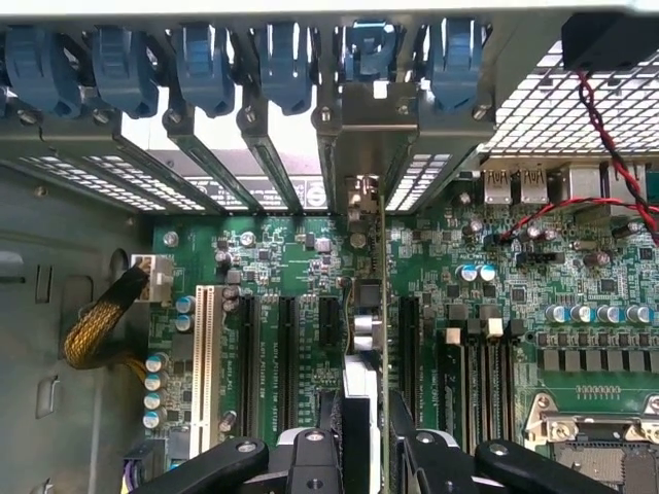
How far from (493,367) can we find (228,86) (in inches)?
7.09

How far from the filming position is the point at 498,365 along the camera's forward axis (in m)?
0.204

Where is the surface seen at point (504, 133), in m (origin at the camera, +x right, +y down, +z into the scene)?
(0.068, -0.046, 0.157)

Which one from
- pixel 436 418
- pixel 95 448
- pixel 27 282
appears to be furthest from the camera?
pixel 436 418

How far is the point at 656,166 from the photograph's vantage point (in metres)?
0.190

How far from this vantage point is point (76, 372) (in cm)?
16.9

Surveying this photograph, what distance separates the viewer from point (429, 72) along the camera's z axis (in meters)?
0.096

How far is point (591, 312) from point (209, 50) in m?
0.210

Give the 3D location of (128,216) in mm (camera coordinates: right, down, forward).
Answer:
(-103, -18, 206)

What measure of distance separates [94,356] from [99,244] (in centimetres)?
5.5

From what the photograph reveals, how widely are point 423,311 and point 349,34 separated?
5.78 inches

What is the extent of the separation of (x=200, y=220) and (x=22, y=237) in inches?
3.50

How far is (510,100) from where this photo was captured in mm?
131

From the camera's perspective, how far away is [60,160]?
0.418 ft

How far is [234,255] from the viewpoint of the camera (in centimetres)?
21.7

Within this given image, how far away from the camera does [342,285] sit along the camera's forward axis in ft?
0.699

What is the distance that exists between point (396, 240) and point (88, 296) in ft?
0.490

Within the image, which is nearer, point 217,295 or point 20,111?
point 20,111

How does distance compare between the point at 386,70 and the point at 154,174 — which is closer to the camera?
the point at 386,70

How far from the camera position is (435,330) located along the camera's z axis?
0.685 ft

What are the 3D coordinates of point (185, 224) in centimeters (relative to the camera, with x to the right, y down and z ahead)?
(-7.7, -1.5, 21.9)

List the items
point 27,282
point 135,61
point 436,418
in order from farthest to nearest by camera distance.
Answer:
1. point 436,418
2. point 27,282
3. point 135,61
